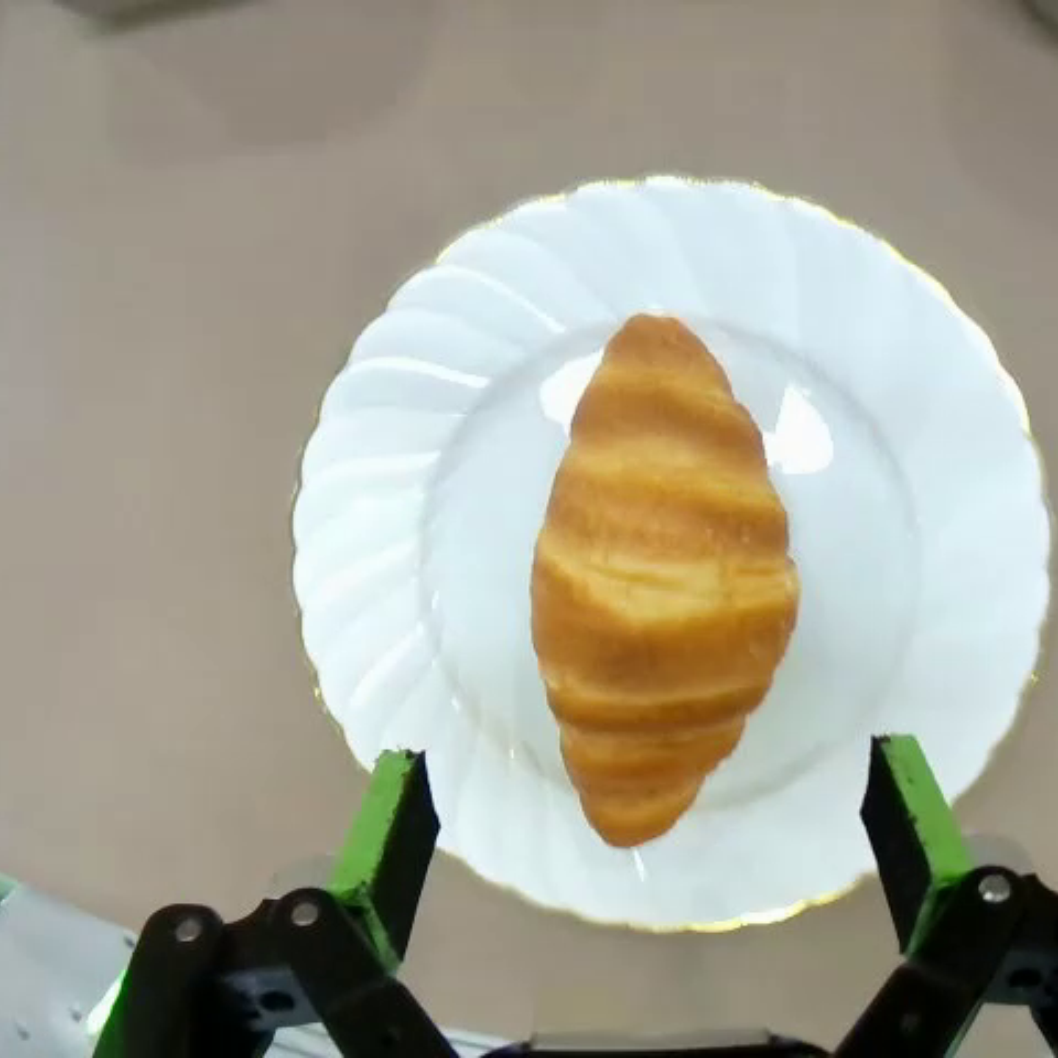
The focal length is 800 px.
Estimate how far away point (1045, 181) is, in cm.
19.9
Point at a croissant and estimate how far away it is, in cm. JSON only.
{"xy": [664, 583], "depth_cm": 18.6}
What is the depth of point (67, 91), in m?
0.224
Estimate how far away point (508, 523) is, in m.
0.228
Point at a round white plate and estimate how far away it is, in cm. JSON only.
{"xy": [884, 406], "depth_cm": 20.7}
